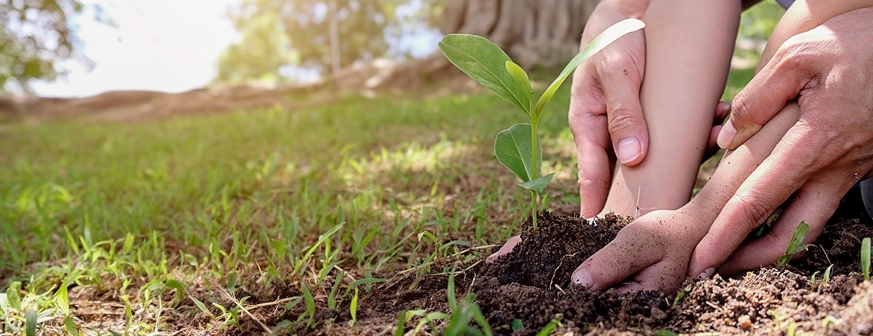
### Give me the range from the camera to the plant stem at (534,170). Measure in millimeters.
403

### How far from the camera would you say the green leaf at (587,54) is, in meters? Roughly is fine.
0.35

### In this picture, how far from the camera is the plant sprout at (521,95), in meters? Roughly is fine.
0.40

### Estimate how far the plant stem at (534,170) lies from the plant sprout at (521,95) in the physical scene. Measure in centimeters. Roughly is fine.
5

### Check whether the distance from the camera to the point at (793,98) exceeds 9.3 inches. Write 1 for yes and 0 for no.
1

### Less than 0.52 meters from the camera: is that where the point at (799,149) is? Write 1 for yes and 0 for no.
1

